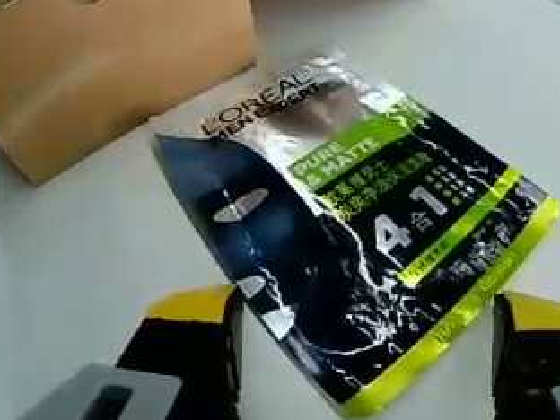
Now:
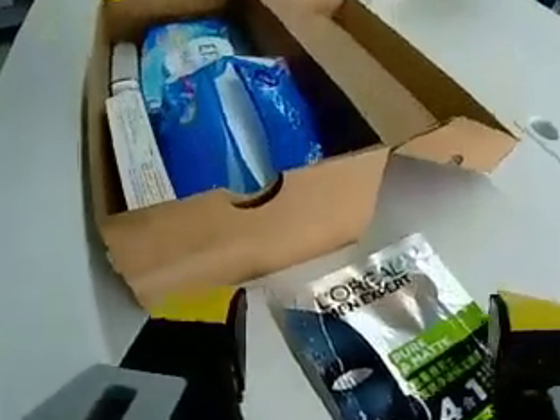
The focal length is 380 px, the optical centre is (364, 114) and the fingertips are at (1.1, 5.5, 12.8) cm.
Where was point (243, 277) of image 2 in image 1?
[125, 121]
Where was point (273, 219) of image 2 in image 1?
[126, 21]
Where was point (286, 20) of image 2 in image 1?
out of view
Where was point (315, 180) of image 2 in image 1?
out of view
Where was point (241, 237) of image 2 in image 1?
[98, 51]
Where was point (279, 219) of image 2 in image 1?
[132, 21]
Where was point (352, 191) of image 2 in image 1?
out of view
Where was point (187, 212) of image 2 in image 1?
[25, 14]
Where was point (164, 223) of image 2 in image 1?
[3, 29]
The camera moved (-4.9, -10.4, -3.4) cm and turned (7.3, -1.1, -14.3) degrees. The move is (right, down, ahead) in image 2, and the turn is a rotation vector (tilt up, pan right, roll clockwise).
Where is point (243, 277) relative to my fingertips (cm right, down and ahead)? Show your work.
Same point in image 1: (125, 121)
Lens distortion: too large to triangulate
Depth by eye ≈ 20.4 cm
Right of the camera ≈ -7.3 cm
Down from the camera ≈ 9.7 cm
Offset = (right, down, depth) − fingertips = (-7.3, 9.7, 20.4) − (1.1, 5.5, 12.8) = (-8.4, 4.2, 7.6) cm
If I closed now, would that point be between the fingertips? no
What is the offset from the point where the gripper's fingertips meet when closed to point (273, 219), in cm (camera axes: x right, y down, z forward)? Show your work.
Same point in image 1: (126, 21)
Lens distortion: too large to triangulate
Depth by eye ≈ 18.4 cm
Right of the camera ≈ -4.6 cm
Down from the camera ≈ 5.3 cm
Offset = (right, down, depth) − fingertips = (-4.6, 5.3, 18.4) − (1.1, 5.5, 12.8) = (-5.7, -0.2, 5.6) cm
If I closed now, would that point be between the fingertips? no
